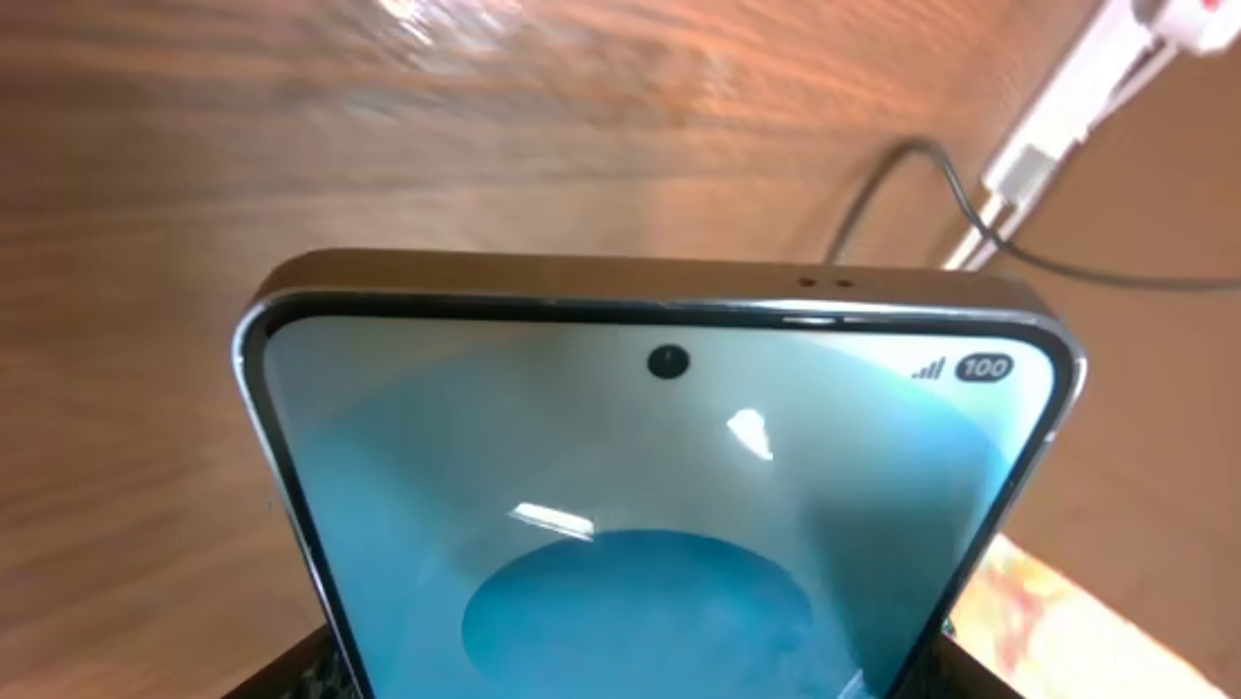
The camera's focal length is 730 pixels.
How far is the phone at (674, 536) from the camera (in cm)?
7.5
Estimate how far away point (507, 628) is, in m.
0.083
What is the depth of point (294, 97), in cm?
8.3
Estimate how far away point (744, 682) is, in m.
0.090
